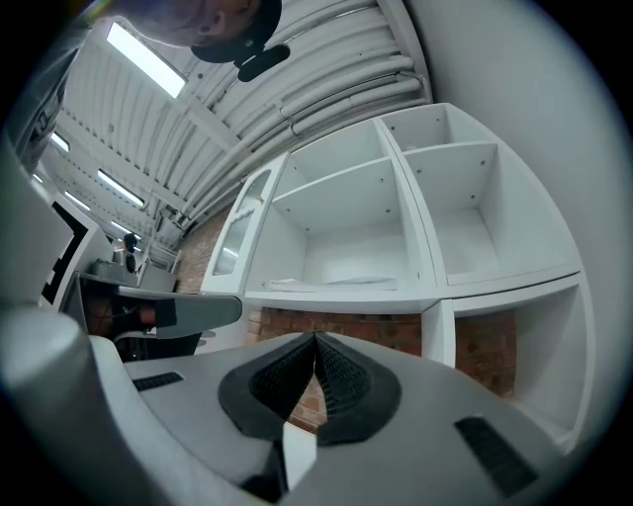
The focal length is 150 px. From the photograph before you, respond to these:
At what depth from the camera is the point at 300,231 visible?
1.963 feet

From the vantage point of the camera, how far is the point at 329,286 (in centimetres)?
25.8

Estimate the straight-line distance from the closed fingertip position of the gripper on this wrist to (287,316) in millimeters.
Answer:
571

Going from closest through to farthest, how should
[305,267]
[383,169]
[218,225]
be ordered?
[383,169], [305,267], [218,225]

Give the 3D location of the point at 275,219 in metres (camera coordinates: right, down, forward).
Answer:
(-0.140, -0.122, 0.483)

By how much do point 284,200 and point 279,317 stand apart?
0.500 metres

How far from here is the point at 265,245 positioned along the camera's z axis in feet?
1.433

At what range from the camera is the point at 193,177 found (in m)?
1.699

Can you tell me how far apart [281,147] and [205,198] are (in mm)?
1301

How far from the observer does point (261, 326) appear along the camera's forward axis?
2.194ft

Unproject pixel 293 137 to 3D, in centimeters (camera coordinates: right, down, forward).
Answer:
(-19.3, -95.6, 101.2)

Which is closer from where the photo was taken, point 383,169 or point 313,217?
point 383,169

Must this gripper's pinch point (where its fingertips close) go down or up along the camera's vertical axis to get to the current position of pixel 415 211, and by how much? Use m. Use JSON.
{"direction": "up", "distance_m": 0.129}

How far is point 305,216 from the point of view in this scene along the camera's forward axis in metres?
0.525

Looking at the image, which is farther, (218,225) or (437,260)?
(218,225)

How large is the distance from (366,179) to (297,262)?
0.368 meters

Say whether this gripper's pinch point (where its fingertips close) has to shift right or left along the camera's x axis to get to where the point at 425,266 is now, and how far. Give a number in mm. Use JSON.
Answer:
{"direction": "right", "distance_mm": 160}

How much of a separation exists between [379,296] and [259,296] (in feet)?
0.832

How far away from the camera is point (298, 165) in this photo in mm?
636

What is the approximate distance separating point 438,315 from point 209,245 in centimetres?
196.2

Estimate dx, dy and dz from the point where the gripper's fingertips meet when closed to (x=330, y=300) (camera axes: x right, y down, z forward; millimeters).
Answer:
(31, 25, 146)

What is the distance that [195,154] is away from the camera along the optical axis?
4.558 ft

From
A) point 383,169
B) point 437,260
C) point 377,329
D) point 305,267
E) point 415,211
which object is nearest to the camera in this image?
point 437,260

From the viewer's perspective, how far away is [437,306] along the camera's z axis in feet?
0.569

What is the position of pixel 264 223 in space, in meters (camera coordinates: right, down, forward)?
(-0.162, -0.100, 0.441)

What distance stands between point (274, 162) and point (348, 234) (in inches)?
18.81

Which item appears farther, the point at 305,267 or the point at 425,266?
the point at 305,267
